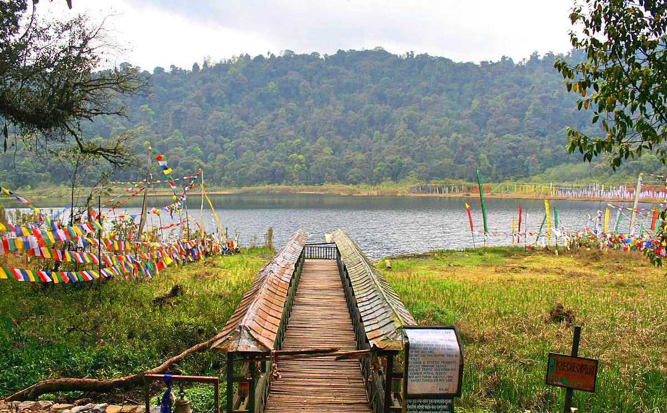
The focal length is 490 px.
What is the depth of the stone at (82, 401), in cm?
734.0
